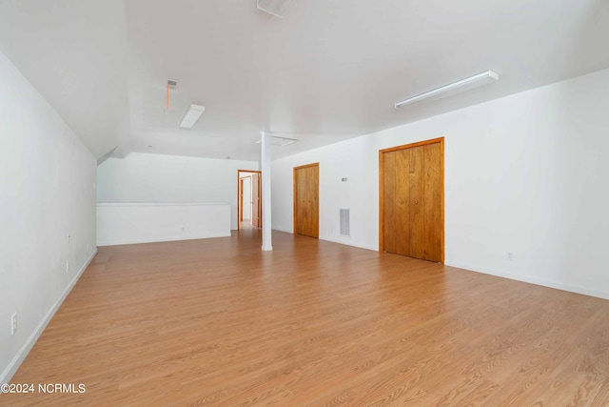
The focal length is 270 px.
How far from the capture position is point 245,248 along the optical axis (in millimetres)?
6203

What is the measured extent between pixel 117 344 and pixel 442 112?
5261mm

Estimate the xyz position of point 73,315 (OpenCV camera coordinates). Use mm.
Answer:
(-2266, 1093, 2604)

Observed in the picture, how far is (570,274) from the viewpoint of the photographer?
3291 millimetres

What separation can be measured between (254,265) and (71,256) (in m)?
2.44

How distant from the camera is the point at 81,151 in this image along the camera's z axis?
400 centimetres

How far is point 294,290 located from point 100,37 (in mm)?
3067

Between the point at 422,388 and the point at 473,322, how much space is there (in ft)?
3.93

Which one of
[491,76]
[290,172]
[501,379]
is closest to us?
[501,379]

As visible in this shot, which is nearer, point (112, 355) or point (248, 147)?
point (112, 355)

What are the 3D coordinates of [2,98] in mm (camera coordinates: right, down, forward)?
(-1840, -638, 1615)

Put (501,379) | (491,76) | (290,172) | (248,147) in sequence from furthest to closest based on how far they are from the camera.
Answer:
(290,172) → (248,147) → (491,76) → (501,379)

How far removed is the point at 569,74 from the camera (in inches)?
124

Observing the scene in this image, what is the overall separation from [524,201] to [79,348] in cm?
517

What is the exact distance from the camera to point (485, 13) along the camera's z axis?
6.83 feet

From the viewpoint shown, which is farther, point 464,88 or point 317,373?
point 464,88

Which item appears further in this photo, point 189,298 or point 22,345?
point 189,298

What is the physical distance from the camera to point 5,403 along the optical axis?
146 centimetres

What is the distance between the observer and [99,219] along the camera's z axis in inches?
248

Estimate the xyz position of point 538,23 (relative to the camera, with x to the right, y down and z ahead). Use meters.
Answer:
(1.93, -1.49, 2.20)

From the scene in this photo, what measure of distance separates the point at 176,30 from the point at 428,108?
12.1 feet

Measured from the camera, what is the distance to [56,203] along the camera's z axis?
2.73m

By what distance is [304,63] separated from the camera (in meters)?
2.85
